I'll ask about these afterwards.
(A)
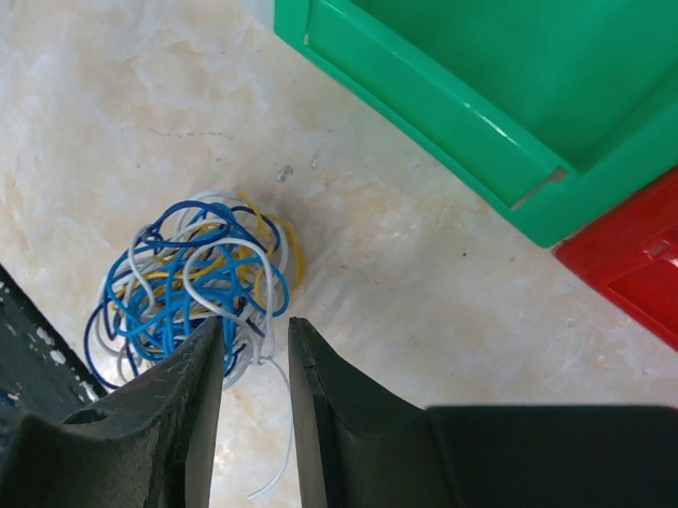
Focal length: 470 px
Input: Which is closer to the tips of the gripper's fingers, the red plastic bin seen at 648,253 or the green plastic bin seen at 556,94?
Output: red plastic bin
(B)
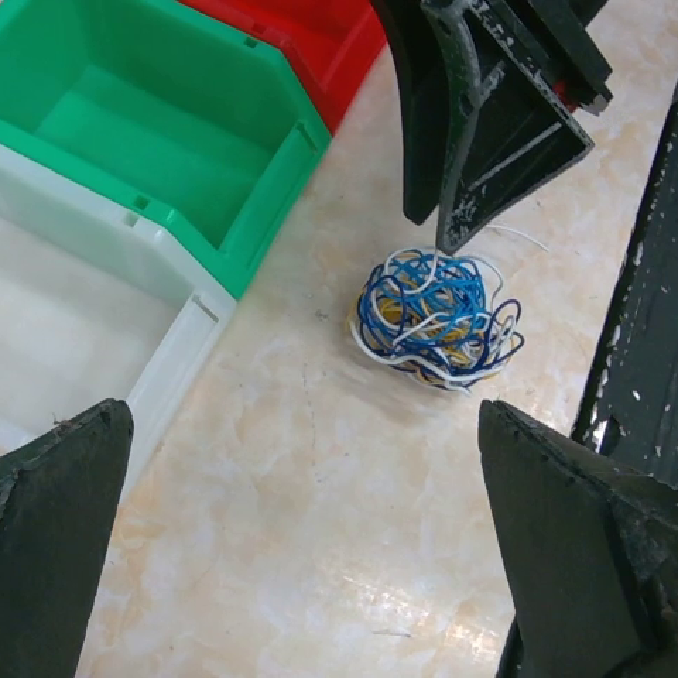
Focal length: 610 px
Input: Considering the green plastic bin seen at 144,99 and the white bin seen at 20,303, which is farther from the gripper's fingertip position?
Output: green plastic bin
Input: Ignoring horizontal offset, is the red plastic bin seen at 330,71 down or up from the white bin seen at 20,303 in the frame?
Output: up
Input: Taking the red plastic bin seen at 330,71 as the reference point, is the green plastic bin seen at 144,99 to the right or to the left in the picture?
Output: left
